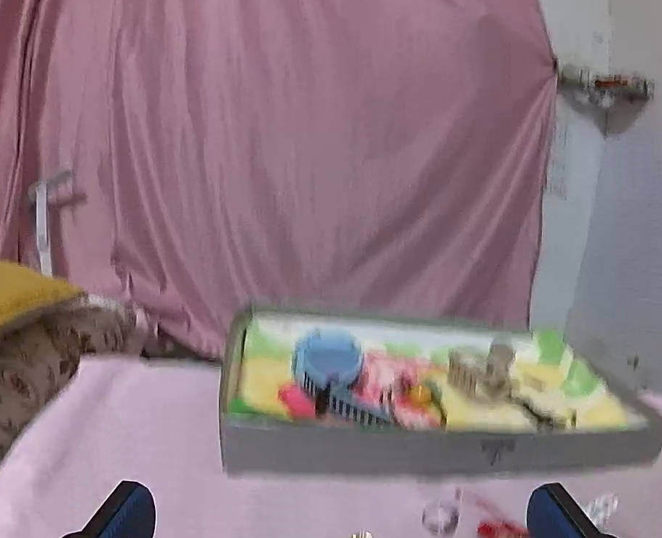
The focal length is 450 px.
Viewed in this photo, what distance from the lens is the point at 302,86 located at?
117.6 cm

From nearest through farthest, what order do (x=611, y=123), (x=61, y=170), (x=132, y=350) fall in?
(x=132, y=350)
(x=61, y=170)
(x=611, y=123)

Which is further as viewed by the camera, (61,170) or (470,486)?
(61,170)

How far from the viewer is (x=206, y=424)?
0.278 meters

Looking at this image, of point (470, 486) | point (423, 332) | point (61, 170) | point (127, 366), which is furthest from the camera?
point (61, 170)

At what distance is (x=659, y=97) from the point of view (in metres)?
1.018

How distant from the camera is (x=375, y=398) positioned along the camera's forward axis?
13.29 inches

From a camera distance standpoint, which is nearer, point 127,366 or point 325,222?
point 127,366

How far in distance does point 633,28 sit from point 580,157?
21.12 inches

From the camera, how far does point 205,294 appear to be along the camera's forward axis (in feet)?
4.196

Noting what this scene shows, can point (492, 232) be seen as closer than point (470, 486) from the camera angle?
No

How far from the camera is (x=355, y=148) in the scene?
122.5 cm

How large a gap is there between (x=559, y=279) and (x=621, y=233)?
28.0cm

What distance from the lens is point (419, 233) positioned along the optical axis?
1.290m

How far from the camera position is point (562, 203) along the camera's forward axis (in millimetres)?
1327

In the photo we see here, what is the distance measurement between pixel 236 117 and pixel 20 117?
0.668m

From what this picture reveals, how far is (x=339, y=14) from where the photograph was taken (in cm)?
112.4

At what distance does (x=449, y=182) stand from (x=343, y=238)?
0.350 meters

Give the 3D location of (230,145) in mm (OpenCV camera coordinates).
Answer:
(-276, -354, 1204)

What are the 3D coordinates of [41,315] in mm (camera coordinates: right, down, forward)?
(-515, 58, 677)

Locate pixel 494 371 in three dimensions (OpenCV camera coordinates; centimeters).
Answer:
(13.9, 8.3, 35.4)

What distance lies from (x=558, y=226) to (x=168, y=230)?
3.961 feet

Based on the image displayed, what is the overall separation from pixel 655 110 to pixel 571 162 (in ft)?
1.164
